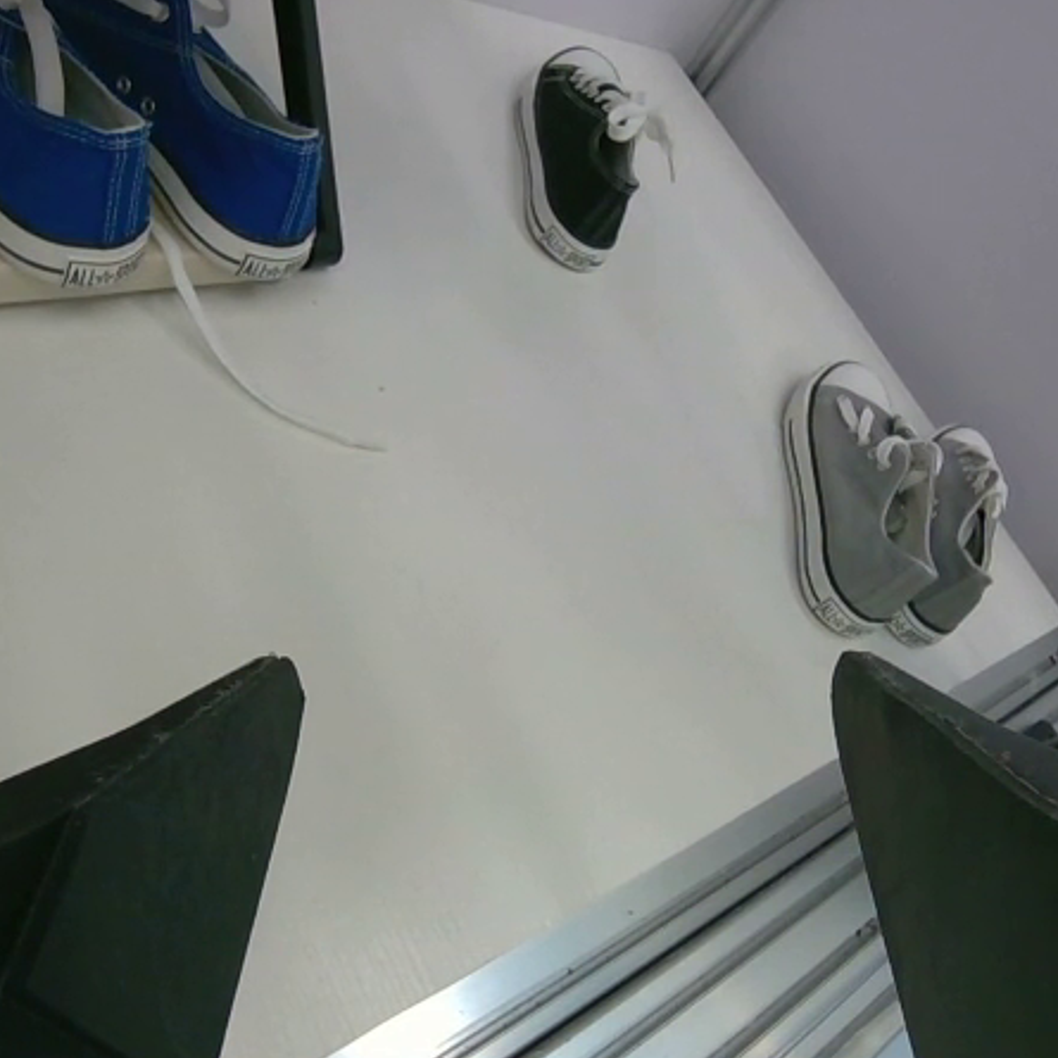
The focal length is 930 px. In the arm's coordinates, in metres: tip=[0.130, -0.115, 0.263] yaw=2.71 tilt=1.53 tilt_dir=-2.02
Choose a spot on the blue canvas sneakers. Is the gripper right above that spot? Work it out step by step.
Blue canvas sneakers: at (43, 129)
Spot straight below the gripper: (209, 991)
Offset right in the image ≈ -0.156 m
Offset up in the image ≈ 0.281 m
Image right, in the arm's axes = (cos(yaw), sin(yaw)) = (cos(2.71), sin(2.71)) = (-0.908, 0.418)
Image up, in the arm's axes = (-sin(yaw), cos(yaw)) = (-0.418, -0.908)
Move = offset right · image right + offset up · image up = -0.156 · (-0.908, 0.418) + 0.281 · (-0.418, -0.908) = (0.024, -0.320) m
Goal = tip + move = (0.130, -0.115) + (0.024, -0.320) = (0.154, -0.435) m
Distance to move = √(0.024² + (-0.320)²) = 0.321 m
Lined up (within 0.02 m)? 0.321 ≥ 0.02, so no
